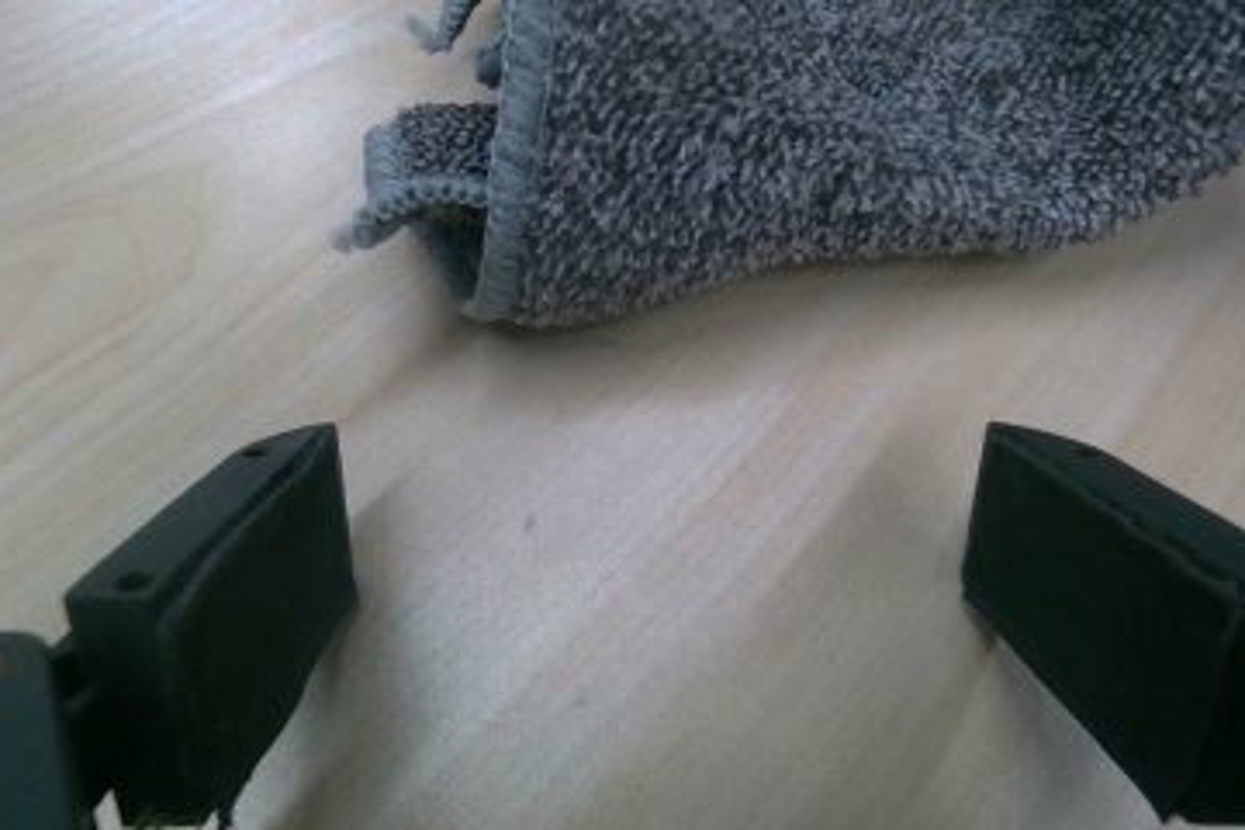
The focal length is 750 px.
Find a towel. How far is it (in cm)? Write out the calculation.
Position in the image: (890, 119)
Opposite edges: (364, 164), (1236, 164)
Span in the image = 1236 - 364 = 872 px
Physical span ≈ 12.7 cm
Depth = focal length × physical span / span in the image = 750 × 12.7 / 872 = 10.9 cm
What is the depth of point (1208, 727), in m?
0.061
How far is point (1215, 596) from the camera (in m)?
0.059
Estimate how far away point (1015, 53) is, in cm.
11.5
